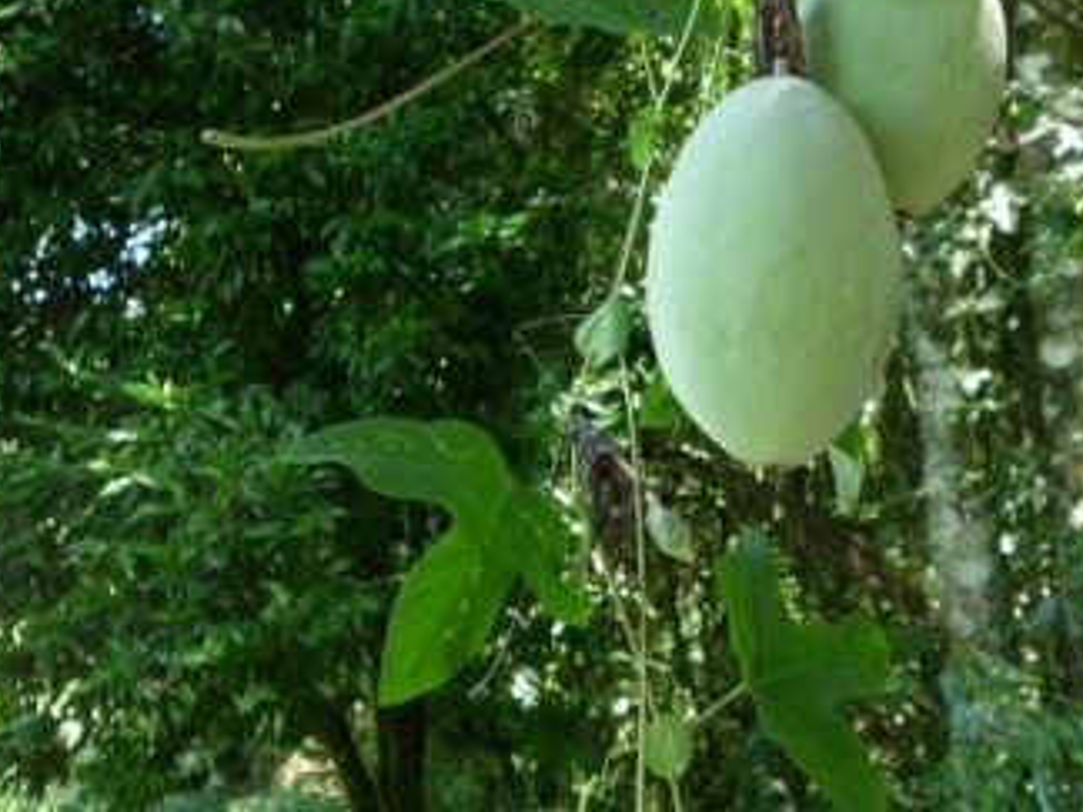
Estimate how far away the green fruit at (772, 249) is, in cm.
45.0
